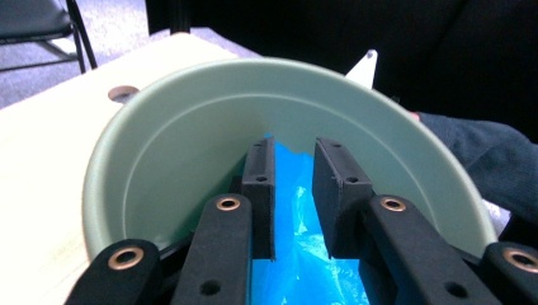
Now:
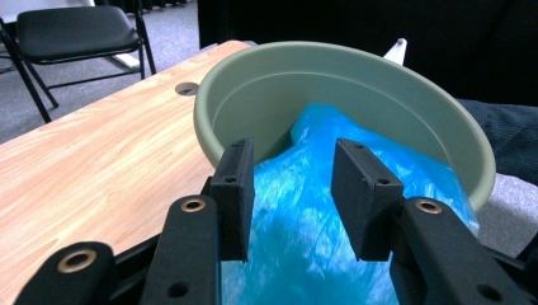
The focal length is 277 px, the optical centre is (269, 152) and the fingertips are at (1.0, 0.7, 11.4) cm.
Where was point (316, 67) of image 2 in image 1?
[275, 89]
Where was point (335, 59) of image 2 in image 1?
[298, 79]
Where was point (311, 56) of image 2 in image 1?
[269, 76]
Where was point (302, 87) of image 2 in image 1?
[259, 111]
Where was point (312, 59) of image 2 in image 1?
[271, 79]
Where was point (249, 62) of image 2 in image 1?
[195, 83]
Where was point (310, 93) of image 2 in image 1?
[268, 118]
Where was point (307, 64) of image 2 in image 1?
[265, 85]
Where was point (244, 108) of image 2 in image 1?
[183, 145]
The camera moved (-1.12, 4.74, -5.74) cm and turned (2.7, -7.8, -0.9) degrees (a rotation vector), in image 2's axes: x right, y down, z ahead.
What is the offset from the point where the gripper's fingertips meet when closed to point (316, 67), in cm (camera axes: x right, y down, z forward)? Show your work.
Match in image 1: (275, 89)
Lens distortion: small
Without the rotation = (275, 89) rotated by (-2.7, 7.8, 0.9) degrees = (314, 102)
Parallax in y = 102 − 67 = 35 px
Pixels from centre = 102 − 152 = -50 px
Depth = (focal length × move down − pixels from centre × move ahead) ÷ parallax = (277 × 4.74 − (-50) × (-5.74)) ÷ 35 = (1312.98 − 287) ÷ 35 = 1025.98 ÷ 35 = 29.3 cm
Right of the camera = (x − centre x) × depth ÷ focal length = (316 − 269) × 29.3 ÷ 277 = 5.0 cm
Down from the camera = (y − centre y) × depth ÷ focal length = (67 − 152) × 29.3 ÷ 277 = -9.0 cm
Offset = (right, down, depth) − fingertips = (5.0, -9.0, 29.3) − (1.0, 0.7, 11.4) = (4.0, -9.7, 17.9) cm
Would closing now pinch that exact spot? no
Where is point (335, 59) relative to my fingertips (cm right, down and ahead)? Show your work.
Match in image 1: (298, 79)
Lens distortion: small
Without the rotation = (298, 79) rotated by (-2.7, 7.8, 0.9) degrees = (337, 92)
Parallax in y = 92 − 59 = 33 px
Pixels from centre = 92 − 152 = -60 px
Depth = (focal length × move down − pixels from centre × move ahead) ÷ parallax = (277 × 4.74 − (-60) × (-5.74)) ÷ 33 = (1312.98 − 344.4) ÷ 33 = 968.58 ÷ 33 = 29.4 cm
Right of the camera ≈ 7.1 cm
Down from the camera ≈ -10.0 cm
Offset = (right, down, depth) − fingertips = (7.1, -10.0, 29.4) − (1.0, 0.7, 11.4) = (6.1, -10.7, 18.0) cm
Would closing now pinch that exact spot? no
